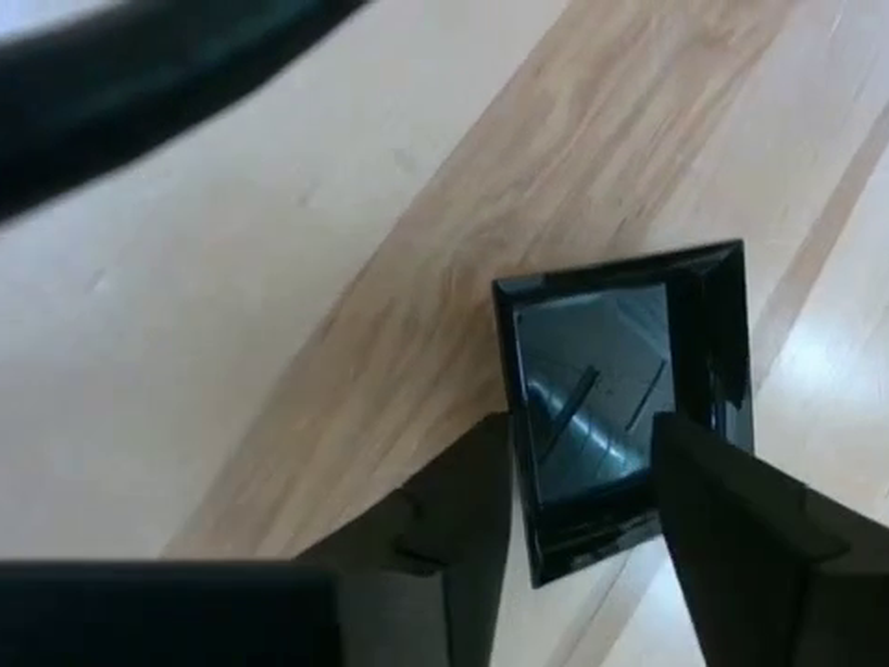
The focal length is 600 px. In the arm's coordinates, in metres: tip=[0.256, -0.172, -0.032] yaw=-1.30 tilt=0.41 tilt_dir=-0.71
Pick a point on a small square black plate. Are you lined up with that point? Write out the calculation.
Small square black plate: at (625, 397)
Where the gripper would land: (555, 423)
Offset right in the image ≈ 0.018 m
Offset up in the image ≈ 0.003 m
Image right, in the arm's axes = (cos(yaw), sin(yaw)) = (cos(-1.30), sin(-1.30)) = (0.267, -0.964)
Image up, in the arm's axes = (-sin(yaw), cos(yaw)) = (0.964, 0.267)
Move = offset right × image right + offset up × image up = 0.018 × (0.267, -0.964) + 0.003 × (0.964, 0.267) = (0.008, -0.017) m
Target = tip + move = (0.256, -0.172) + (0.008, -0.017) = (0.264, -0.189) m
Length of the move = √(0.008² + (-0.017)²) = 0.019 m
Lined up (within 0.02 m)? 0.019 < 0.02, so yes
